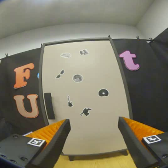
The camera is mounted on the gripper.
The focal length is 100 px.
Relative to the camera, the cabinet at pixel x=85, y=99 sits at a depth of 0.436 m.
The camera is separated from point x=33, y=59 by 1.058 m.
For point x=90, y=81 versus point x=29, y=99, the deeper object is point x=29, y=99.
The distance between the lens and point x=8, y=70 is 1.034 m.
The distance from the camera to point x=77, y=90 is 0.448 m.
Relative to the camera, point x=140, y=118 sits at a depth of 0.894 m.
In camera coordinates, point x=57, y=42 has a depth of 0.526 m.
